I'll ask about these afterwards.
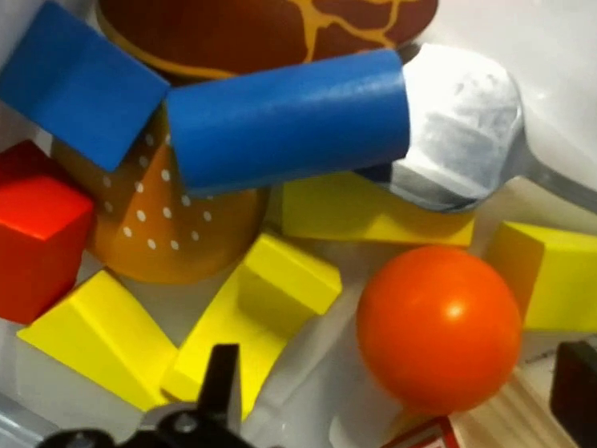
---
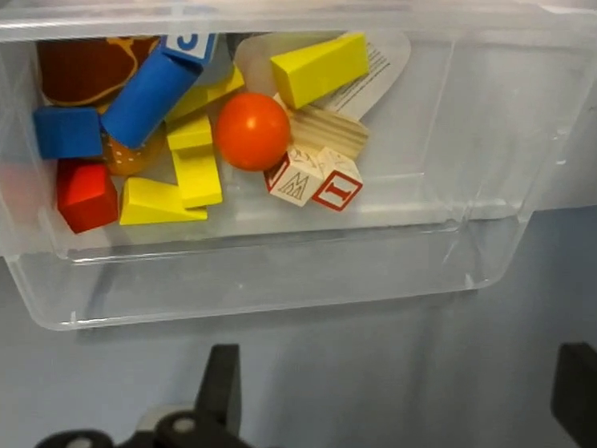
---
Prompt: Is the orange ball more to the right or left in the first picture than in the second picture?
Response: right

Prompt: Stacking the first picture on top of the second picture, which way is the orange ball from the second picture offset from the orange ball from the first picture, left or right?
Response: left

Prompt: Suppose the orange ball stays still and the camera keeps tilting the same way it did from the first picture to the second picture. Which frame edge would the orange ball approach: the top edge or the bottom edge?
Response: the top edge

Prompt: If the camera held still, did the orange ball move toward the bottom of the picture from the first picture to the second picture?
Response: no

